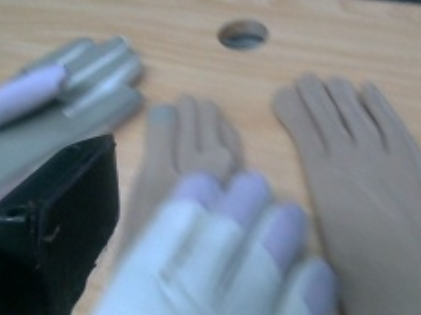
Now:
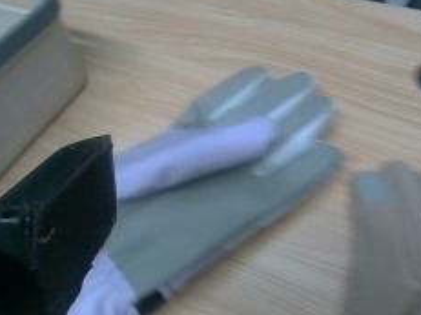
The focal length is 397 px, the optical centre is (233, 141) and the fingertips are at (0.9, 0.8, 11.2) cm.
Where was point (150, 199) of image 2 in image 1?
out of view
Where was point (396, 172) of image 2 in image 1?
[179, 101]
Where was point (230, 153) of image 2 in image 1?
[30, 94]
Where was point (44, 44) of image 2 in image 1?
out of view
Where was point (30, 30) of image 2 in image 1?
out of view
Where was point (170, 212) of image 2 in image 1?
out of view
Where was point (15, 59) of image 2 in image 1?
out of view
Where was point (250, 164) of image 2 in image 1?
[60, 107]
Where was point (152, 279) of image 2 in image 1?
out of view
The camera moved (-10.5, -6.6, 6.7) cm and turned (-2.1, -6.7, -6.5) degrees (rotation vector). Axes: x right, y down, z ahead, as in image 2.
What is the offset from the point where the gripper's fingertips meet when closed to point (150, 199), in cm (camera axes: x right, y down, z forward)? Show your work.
In image 1: out of view, so can't triangulate
Estimated depth ≈ 23.8 cm
Right of the camera = (x − centre x) × depth / focal length = (150 − 233) × 23.8 / 397 = -5.0 cm
Down from the camera = (y − centre y) × depth / focal length = (199 − 141) × 23.8 / 397 = 3.5 cm
Offset = (right, down, depth) − fingertips = (-5.0, 3.5, 23.8) − (0.9, 0.8, 11.2) = (-5.9, 2.7, 12.6) cm
Is that point where the fingertips would close? no
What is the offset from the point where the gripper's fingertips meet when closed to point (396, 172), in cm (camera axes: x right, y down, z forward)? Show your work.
In image 1: (179, 101)
Lens distortion: small
Without the rotation = (179, 101) rotated by (2.1, 6.7, 6.5) degrees = (231, 83)
Shift in x = 231 − 396 = -165 px
Pixels from centre = 231 − 233 = -2 px
Depth = (focal length × move right − pixels from centre × move ahead) / shift = (397 × (-10.5) − (-2) × 6.7) / (-165) = (-4168.5 − (-13.4)) / (-165) = -4155.1 / (-165) = 25.2 cm
Right of the camera = (x − centre x) × depth / focal length = (396 − 233) × 25.2 / 397 = 10.3 cm
Down from the camera = (y − centre y) × depth / focal length = (172 − 141) × 25.2 / 397 = 2.0 cm
Offset = (right, down, depth) − fingertips = (10.3, 2.0, 25.2) − (0.9, 0.8, 11.2) = (9.4, 1.2, 14.0) cm
Is that point where the fingertips would close? no
